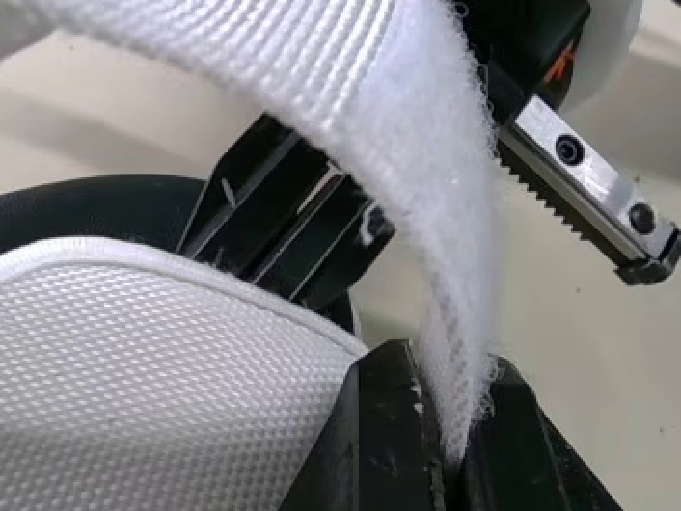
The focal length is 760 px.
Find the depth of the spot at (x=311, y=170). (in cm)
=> 12.5 centimeters
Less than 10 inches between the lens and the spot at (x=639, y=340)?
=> Yep
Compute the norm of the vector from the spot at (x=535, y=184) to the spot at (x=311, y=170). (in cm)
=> 4.3 centimeters
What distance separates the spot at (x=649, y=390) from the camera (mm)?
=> 170 millimeters
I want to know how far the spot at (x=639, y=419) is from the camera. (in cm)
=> 16.5 centimeters
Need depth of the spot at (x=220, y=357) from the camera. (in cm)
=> 10.0 centimeters
